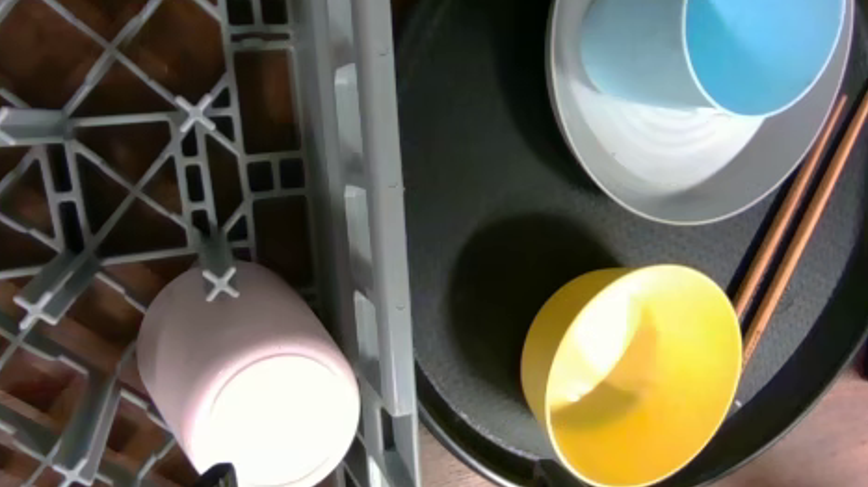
<question>Quick check: width of the yellow bowl @ (634, 346)? Answer in cm. Round it. Don't use digits.</question>
<answer>twelve centimetres</answer>
<question>Which of the light-blue cup @ (712, 28) or the yellow bowl @ (634, 346) is the shorter distance from the camera?</question>
<answer>the light-blue cup</answer>
<question>The round black tray @ (513, 223) to the light-blue cup @ (712, 28), how far? Answer in cm. Round it. Don't use digits.</question>
<answer>twelve centimetres</answer>
